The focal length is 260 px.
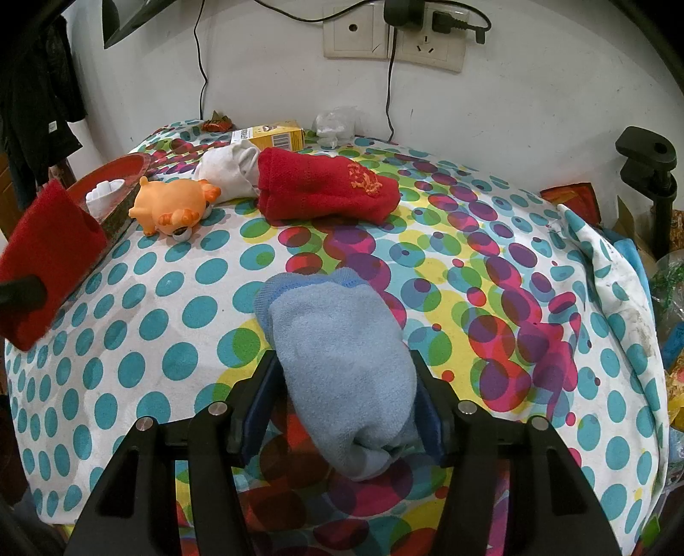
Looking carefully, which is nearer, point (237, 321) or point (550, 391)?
point (550, 391)

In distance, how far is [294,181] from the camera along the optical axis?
0.545 ft

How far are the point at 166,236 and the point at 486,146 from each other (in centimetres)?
34.7

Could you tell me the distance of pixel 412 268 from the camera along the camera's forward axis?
0.163 metres

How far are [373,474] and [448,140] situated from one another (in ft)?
1.073

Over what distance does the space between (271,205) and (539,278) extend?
0.207 m

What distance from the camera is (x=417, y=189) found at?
0.741 feet

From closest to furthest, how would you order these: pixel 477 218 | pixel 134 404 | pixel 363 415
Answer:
pixel 363 415
pixel 134 404
pixel 477 218

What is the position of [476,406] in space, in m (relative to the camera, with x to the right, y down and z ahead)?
(0.045, 0.039, 0.073)

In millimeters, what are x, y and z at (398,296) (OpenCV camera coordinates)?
(33, 3, 150)

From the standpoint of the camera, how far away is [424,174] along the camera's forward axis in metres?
0.246

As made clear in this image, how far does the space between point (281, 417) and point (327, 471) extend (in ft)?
0.107

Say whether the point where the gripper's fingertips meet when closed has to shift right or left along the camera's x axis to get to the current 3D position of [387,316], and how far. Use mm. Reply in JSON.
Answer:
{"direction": "right", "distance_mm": 20}

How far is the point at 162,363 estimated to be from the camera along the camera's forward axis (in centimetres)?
12.2

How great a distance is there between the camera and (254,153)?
0.629 ft

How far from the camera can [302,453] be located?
0.321ft

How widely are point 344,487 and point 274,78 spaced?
1.474 ft

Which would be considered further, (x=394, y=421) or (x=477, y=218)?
(x=477, y=218)

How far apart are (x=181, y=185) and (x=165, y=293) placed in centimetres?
8.4

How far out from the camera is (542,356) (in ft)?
0.372

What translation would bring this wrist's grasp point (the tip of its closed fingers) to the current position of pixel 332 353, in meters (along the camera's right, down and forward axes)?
(-0.004, -0.014, -0.038)

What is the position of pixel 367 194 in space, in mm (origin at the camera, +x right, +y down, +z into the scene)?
(18, -67, 176)

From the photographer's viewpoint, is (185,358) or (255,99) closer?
(185,358)

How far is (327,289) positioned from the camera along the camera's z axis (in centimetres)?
11.2

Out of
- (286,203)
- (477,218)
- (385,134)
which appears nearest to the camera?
(286,203)

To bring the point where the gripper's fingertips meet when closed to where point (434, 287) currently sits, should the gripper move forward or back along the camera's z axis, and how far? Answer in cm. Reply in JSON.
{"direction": "forward", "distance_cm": 2.5}

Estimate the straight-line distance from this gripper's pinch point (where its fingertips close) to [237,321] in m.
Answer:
0.064
